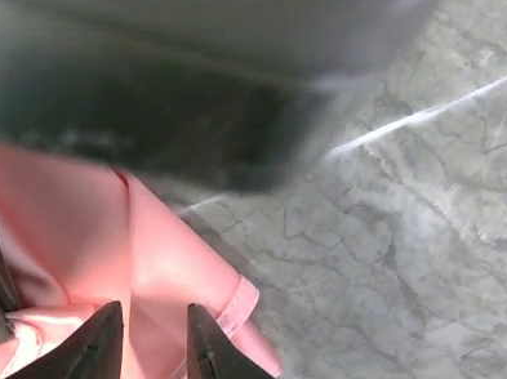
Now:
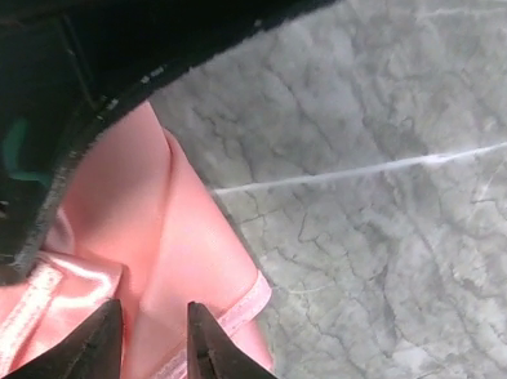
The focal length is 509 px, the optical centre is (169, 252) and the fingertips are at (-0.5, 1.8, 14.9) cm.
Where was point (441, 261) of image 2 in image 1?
[460, 225]
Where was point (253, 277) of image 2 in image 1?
[235, 283]
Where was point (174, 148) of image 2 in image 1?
[127, 179]
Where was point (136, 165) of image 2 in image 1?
[93, 206]
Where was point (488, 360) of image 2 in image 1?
out of view
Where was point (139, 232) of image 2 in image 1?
[116, 266]
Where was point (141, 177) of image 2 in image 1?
[101, 215]
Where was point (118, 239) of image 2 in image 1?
[98, 277]
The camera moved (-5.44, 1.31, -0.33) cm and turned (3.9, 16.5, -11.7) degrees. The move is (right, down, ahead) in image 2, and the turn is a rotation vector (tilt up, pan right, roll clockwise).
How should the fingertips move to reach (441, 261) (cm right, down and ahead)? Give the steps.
Same point in image 1: (460, 225)
Lens distortion: small
Corrected for the turn = (460, 225) rotated by (-3.9, -16.5, 11.7) degrees = (286, 300)
Shift in x = 286 - 441 = -155 px
Pixels from centre = 286 - 169 = 117 px
Depth = (focal length × move right - pixels from centre × move ahead) / shift = (509 × (-5.44) - 117 × (-0.33)) / (-155) = (-2768.96 - (-38.61)) / (-155) = -2730.35 / (-155) = 17.6 cm
Right of the camera = (x - centre x) × depth / focal length = (441 - 169) × 17.6 / 509 = 9.4 cm
Down from the camera = (y - centre y) × depth / focal length = (261 - 252) × 17.6 / 509 = 0.3 cm
Offset = (right, down, depth) - fingertips = (9.4, 0.3, 17.6) - (-0.5, 1.8, 14.9) = (9.9, -1.5, 2.7) cm
Is that point where the fingertips would close? no
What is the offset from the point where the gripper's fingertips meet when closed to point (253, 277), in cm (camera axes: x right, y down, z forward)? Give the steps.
Same point in image 1: (235, 283)
Lens distortion: small
Corrected for the turn = (235, 283) rotated by (-3.9, -16.5, 11.7) degrees = (77, 316)
Shift in x = 77 - 253 = -176 px
Pixels from centre = 77 - 169 = -92 px
Depth = (focal length × move right - pixels from centre × move ahead) / shift = (509 × (-5.44) - (-92) × (-0.33)) / (-176) = (-2768.96 - 30.36) / (-176) = -2799.32 / (-176) = 15.9 cm
Right of the camera = (x - centre x) × depth / focal length = (253 - 169) × 15.9 / 509 = 2.6 cm
Down from the camera = (y - centre y) × depth / focal length = (277 - 252) × 15.9 / 509 = 0.8 cm
Offset = (right, down, depth) - fingertips = (2.6, 0.8, 15.9) - (-0.5, 1.8, 14.9) = (3.1, -1.0, 1.0) cm
Is that point where the fingertips would close? maybe
